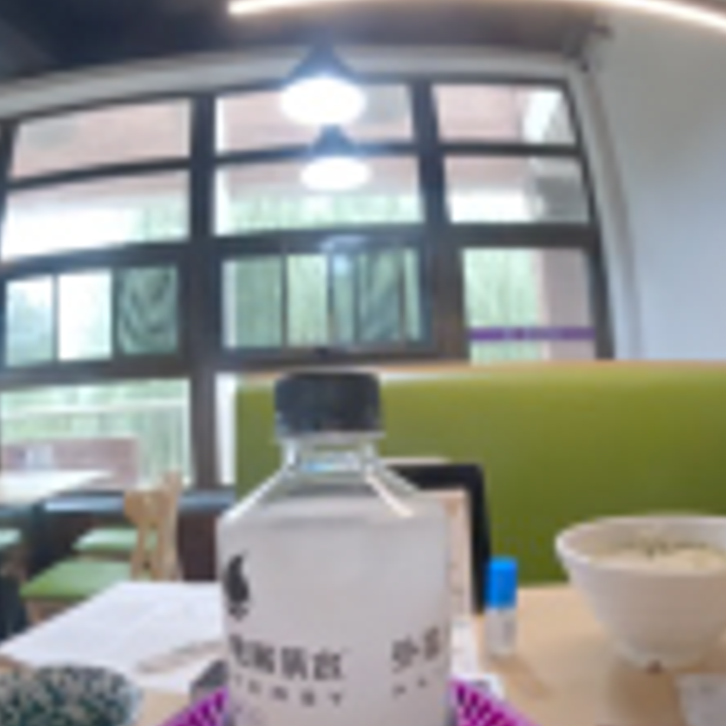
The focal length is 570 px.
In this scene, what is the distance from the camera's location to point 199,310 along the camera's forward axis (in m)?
2.889

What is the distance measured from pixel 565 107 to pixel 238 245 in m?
2.102

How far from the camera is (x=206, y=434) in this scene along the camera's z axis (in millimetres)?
2855

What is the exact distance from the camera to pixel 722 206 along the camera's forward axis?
5.268ft

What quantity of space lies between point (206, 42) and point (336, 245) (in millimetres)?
1464

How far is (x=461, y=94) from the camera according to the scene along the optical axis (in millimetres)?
3037

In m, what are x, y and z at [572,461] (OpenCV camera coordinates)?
(0.476, 0.208, 1.223)

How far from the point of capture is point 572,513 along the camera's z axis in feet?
3.938

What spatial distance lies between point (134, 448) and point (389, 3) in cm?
279.2

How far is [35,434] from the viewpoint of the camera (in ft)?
9.089

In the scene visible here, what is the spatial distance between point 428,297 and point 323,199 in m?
0.761

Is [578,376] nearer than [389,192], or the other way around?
[578,376]

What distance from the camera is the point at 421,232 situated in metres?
2.994

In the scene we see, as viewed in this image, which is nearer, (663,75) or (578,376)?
(578,376)

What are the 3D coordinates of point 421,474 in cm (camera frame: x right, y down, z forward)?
(8.2, 15.2, 78.0)

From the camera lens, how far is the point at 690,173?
5.963 feet

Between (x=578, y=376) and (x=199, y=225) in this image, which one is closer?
(x=578, y=376)

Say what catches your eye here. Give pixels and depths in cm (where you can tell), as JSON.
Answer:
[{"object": "green booth seat", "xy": [585, 441], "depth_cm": 122.9}, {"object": "clear plastic water bottle", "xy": [336, 618]}, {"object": "white bowl", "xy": [670, 578]}]
